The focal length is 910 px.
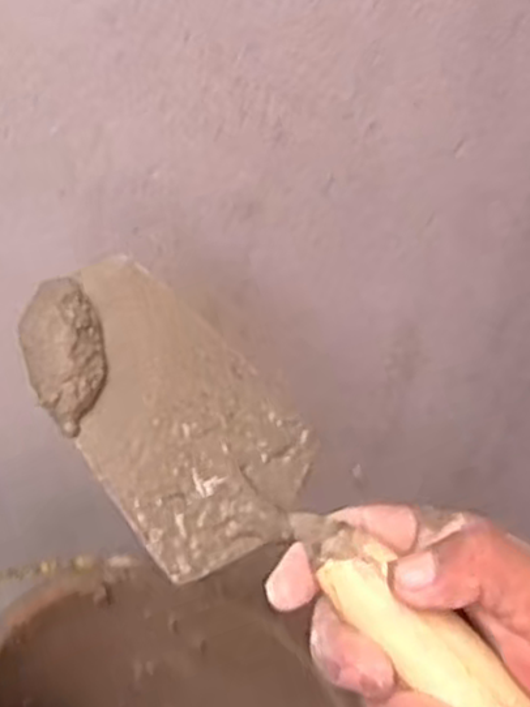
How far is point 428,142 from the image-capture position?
498mm

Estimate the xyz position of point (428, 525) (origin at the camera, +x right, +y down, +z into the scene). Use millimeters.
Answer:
(64, 66, 373)

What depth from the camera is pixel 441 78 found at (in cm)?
45.8

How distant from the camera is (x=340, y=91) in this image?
0.461m

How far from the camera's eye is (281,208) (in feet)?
1.734

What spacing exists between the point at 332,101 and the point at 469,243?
0.527 feet

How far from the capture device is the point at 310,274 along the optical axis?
58.2 cm

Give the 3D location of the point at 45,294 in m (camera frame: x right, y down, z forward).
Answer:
(-0.096, -0.027, 0.396)

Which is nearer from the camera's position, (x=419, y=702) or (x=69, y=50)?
(x=419, y=702)

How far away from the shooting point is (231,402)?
41.5cm

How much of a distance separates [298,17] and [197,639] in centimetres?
46.5

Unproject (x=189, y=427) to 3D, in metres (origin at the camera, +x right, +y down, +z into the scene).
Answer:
(-0.033, 0.031, 0.407)

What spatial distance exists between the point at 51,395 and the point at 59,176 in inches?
6.13

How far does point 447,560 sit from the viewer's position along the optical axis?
1.089 feet

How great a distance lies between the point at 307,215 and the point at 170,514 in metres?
0.218

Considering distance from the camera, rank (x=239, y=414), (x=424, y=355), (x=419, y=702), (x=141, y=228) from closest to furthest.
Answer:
1. (x=419, y=702)
2. (x=239, y=414)
3. (x=141, y=228)
4. (x=424, y=355)

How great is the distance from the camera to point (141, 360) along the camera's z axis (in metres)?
0.409

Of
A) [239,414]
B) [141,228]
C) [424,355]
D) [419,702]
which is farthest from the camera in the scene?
[424,355]

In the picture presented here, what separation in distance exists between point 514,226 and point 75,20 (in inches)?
11.92

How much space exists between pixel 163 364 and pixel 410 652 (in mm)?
155

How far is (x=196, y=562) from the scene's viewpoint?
390 millimetres

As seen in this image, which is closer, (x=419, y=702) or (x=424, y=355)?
(x=419, y=702)
